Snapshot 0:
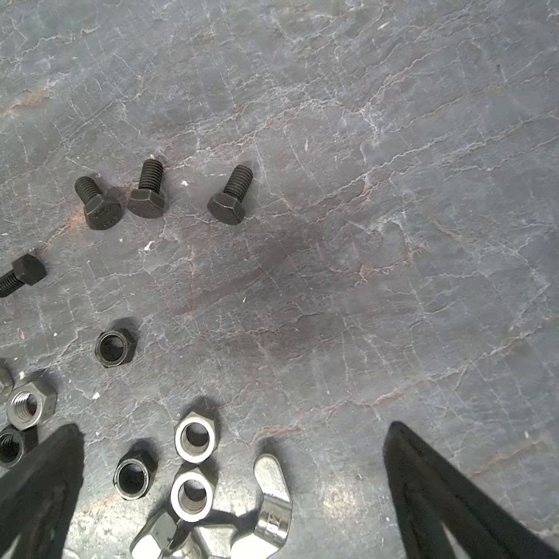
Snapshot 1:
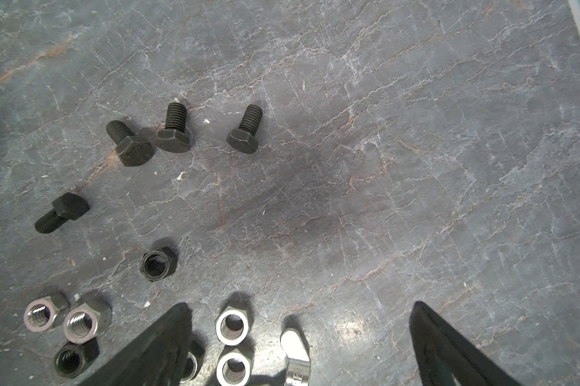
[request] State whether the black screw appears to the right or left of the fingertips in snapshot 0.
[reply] left
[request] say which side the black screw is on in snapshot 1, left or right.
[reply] left
